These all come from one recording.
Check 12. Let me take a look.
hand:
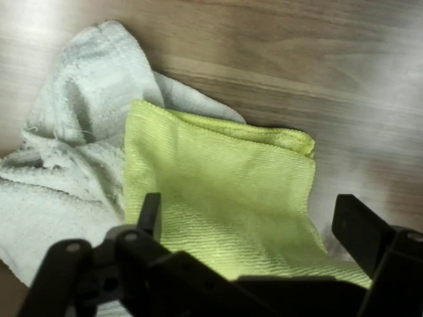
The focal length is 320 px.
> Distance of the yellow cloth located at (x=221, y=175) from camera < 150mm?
no
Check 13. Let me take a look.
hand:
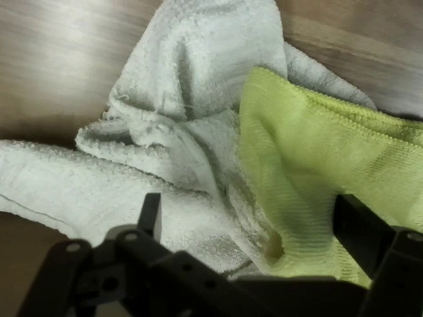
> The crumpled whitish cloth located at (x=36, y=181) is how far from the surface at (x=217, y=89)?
126mm
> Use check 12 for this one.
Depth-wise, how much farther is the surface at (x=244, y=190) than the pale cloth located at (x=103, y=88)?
32mm
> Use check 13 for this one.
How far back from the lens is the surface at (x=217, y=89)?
183mm
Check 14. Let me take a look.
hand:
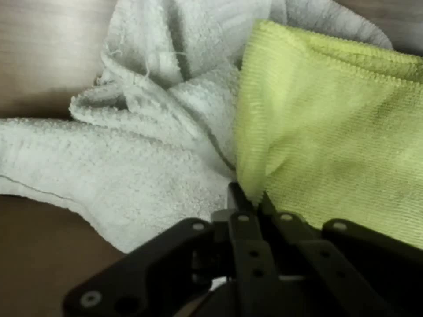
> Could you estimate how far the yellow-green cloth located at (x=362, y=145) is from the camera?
181mm
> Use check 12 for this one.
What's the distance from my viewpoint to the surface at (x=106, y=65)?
198mm
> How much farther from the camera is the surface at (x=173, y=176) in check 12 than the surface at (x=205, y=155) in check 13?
45mm
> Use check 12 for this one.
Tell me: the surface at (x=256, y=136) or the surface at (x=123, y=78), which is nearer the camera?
the surface at (x=123, y=78)
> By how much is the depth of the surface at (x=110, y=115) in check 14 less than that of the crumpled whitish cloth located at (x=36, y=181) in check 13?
26mm
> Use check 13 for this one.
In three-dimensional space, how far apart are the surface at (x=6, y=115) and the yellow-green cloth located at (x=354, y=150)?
224mm
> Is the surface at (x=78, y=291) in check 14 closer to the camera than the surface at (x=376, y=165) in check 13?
yes
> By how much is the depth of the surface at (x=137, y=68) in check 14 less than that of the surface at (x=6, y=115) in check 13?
43mm
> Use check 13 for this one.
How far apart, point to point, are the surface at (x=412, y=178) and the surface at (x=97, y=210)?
195mm
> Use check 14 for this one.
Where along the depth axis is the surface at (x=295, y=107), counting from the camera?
177mm
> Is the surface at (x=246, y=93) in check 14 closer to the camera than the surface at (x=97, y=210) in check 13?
yes
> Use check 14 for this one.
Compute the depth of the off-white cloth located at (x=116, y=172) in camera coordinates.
187mm
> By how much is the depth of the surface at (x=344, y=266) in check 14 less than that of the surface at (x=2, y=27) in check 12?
115mm
